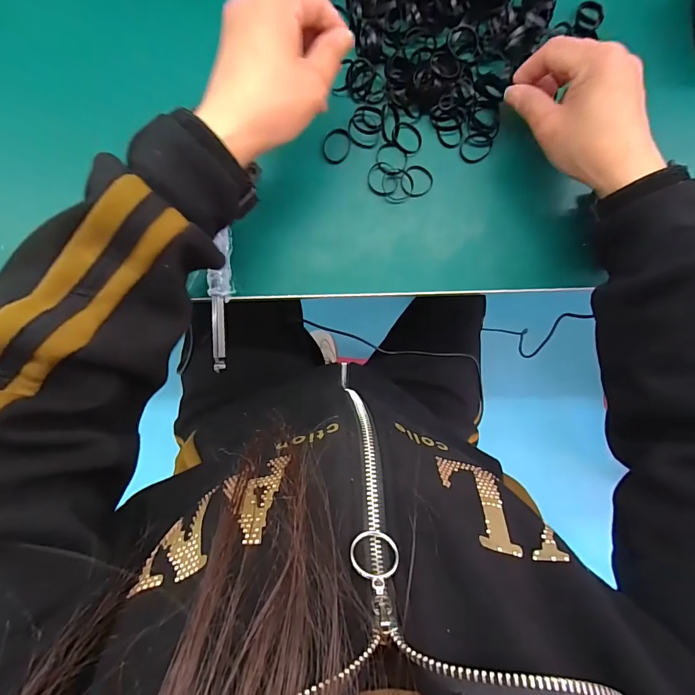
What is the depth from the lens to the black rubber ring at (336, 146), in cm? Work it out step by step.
Edges: (336, 128), (336, 165)
Real size across the line of sight ≈ 3.2 cm
Apparent size = 165 − 128 = 37 px
Focal length ≈ 400 px
Depth = focal length × real size / apparent size = 400 × 3.2 / 37 = 34.6 cm
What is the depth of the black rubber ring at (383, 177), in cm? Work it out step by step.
Edges: (384, 161), (384, 197)
Real size across the line of sight ≈ 3.2 cm
Apparent size = 197 − 161 = 36 px
Depth = focal length × real size / apparent size = 400 × 3.2 / 36 = 35.6 cm
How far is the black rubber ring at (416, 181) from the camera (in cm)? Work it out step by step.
Edges: (416, 164), (416, 198)
Real size across the line of sight ≈ 2.9 cm
Apparent size = 198 − 164 = 34 px
Depth = focal length × real size / apparent size = 400 × 2.9 / 34 = 34.1 cm
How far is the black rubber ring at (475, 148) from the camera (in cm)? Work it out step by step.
Edges: (458, 149), (491, 149)
Real size across the line of sight ≈ 2.9 cm
Apparent size = 491 − 458 = 33 px
Depth = focal length × real size / apparent size = 400 × 2.9 / 33 = 35.2 cm
